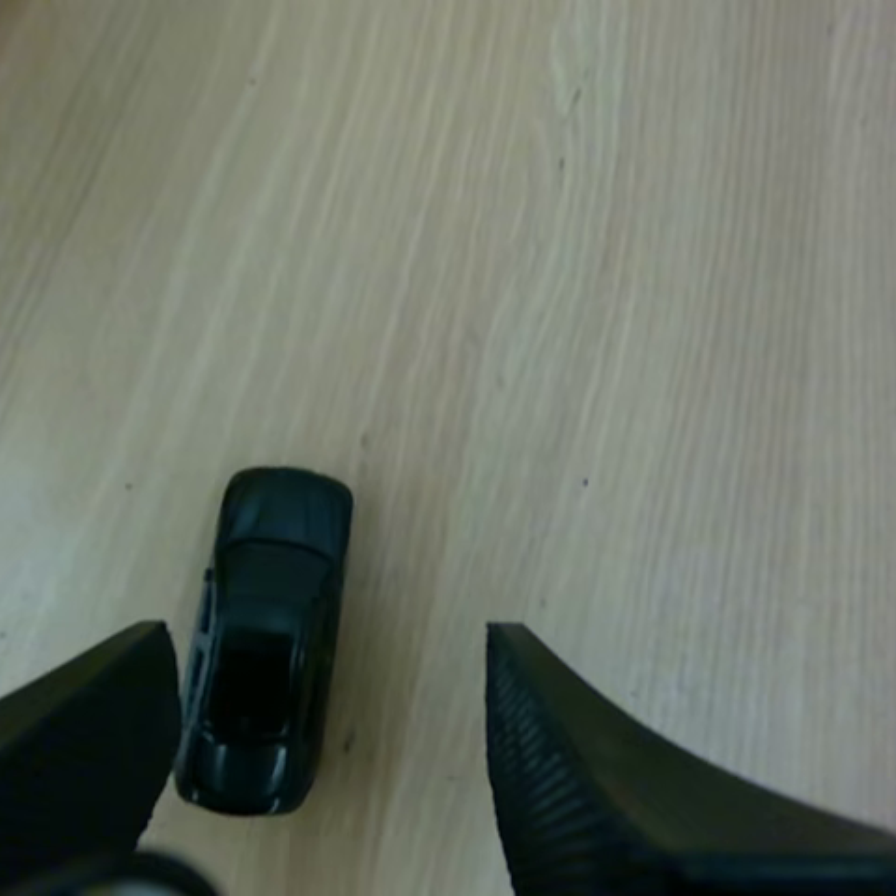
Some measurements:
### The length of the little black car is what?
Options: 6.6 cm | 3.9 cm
6.6 cm

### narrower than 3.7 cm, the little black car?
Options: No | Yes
Yes

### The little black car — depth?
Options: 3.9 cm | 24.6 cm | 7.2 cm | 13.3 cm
13.3 cm

